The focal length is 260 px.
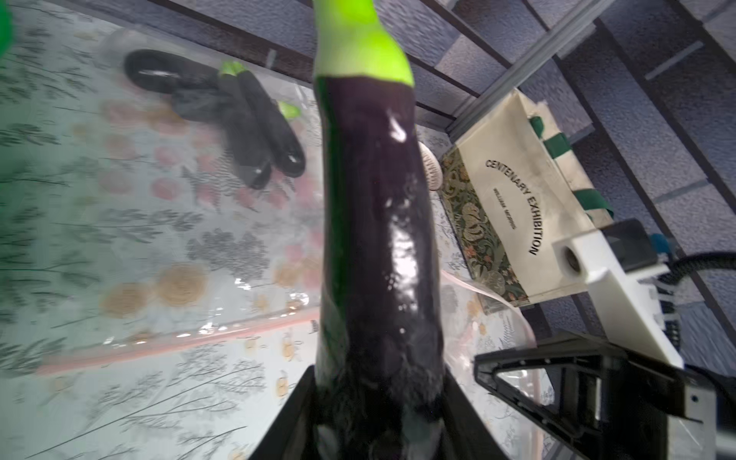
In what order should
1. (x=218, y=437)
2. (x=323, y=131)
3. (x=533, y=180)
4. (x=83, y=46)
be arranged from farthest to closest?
(x=533, y=180)
(x=83, y=46)
(x=218, y=437)
(x=323, y=131)

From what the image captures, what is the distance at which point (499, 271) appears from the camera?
0.516m

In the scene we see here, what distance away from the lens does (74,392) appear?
0.196 m

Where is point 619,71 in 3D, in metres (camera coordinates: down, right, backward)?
(-0.299, 0.502, -0.524)

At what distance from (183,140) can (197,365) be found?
24.3 centimetres

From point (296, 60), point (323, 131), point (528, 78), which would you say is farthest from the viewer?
point (528, 78)

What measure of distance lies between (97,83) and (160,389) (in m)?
0.313

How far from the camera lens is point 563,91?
598 millimetres

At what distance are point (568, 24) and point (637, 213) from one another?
0.410 m

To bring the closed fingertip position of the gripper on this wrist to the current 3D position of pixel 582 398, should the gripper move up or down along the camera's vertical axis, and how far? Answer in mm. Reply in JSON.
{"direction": "down", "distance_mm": 52}

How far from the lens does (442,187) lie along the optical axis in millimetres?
611

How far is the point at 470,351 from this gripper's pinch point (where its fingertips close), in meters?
0.430

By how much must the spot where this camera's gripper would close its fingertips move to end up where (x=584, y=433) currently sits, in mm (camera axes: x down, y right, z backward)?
(70, 133, -66)

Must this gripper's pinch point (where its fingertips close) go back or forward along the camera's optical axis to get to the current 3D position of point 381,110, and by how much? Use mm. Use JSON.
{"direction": "back", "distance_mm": 30}

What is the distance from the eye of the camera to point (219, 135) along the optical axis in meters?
0.347

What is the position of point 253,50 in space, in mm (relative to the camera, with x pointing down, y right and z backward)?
(-284, -201, -440)

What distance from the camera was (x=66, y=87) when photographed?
0.269 meters

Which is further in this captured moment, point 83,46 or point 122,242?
point 83,46

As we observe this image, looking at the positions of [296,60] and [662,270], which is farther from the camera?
[296,60]

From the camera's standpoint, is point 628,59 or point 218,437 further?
point 628,59

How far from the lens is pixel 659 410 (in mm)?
142

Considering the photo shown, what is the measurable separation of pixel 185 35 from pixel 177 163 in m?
0.229

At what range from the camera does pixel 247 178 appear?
32.4 cm

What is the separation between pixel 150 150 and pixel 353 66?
0.335m

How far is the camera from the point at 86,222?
23.7 cm

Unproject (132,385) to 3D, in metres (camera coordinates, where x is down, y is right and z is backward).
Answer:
(0.122, -0.199, -0.214)

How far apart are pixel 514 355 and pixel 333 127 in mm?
193
